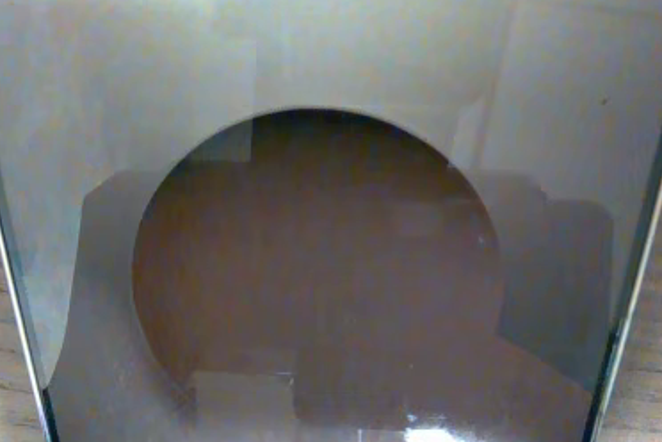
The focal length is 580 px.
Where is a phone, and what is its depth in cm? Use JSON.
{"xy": [326, 159], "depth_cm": 7.0}
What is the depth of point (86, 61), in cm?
6.6
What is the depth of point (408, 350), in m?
0.08
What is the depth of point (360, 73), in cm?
6.6
